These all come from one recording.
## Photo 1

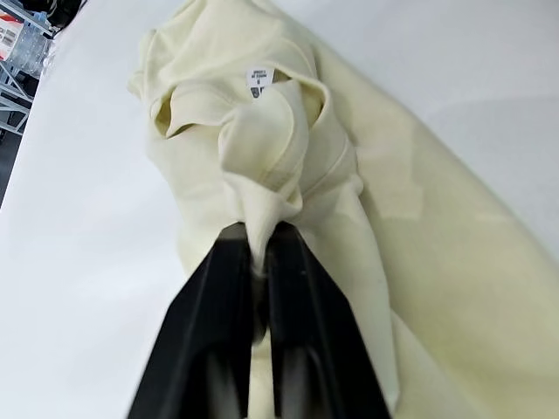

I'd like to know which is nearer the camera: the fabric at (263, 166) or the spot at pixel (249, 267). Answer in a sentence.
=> Comparing the fabric at (263, 166) and the spot at pixel (249, 267), the smaller distance from the camera belongs to the spot at pixel (249, 267).
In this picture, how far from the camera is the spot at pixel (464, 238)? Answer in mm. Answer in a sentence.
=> The distance from the camera to the spot at pixel (464, 238) is 97 mm.
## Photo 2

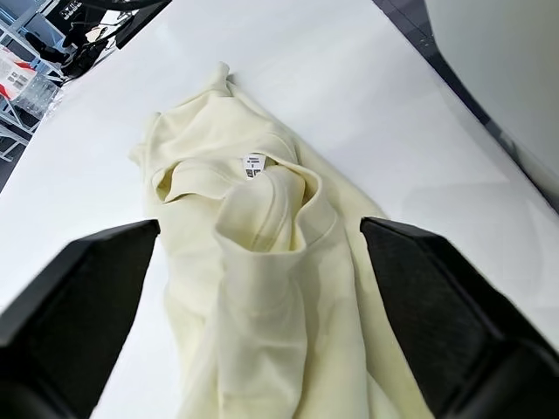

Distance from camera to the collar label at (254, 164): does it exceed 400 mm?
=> No
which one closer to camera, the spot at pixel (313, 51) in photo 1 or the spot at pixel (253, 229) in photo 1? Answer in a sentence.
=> Looking at the spot at pixel (313, 51) in photo 1 and the spot at pixel (253, 229) in photo 1, what sits nearer the lens is the spot at pixel (253, 229) in photo 1.
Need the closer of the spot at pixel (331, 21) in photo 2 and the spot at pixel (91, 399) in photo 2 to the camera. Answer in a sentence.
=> Comparing how far the spot at pixel (331, 21) in photo 2 and the spot at pixel (91, 399) in photo 2 are from the camera, the nearer is the spot at pixel (91, 399) in photo 2.
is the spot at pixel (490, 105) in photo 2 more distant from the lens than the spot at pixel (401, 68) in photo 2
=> No
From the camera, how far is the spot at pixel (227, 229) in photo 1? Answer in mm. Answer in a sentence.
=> Measured from the camera, the spot at pixel (227, 229) in photo 1 is 75 mm away.
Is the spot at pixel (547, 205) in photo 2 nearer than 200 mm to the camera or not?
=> Yes
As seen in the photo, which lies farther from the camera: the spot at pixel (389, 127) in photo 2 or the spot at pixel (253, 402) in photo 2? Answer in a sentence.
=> Of the spot at pixel (389, 127) in photo 2 and the spot at pixel (253, 402) in photo 2, the more remote from the camera is the spot at pixel (389, 127) in photo 2.
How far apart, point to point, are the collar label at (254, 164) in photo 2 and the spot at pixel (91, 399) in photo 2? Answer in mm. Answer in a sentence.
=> Between the collar label at (254, 164) in photo 2 and the spot at pixel (91, 399) in photo 2, the distance is 153 mm.
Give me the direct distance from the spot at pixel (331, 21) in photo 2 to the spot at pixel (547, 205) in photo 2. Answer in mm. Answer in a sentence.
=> The actual distance between the spot at pixel (331, 21) in photo 2 and the spot at pixel (547, 205) in photo 2 is close to 262 mm.
